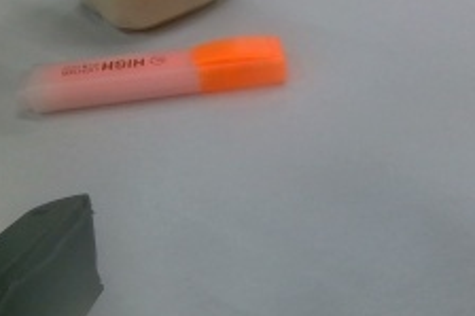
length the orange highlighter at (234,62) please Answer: ~11.5 cm
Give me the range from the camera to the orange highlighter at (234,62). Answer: ~20.3 cm
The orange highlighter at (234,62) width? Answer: ~2.0 cm
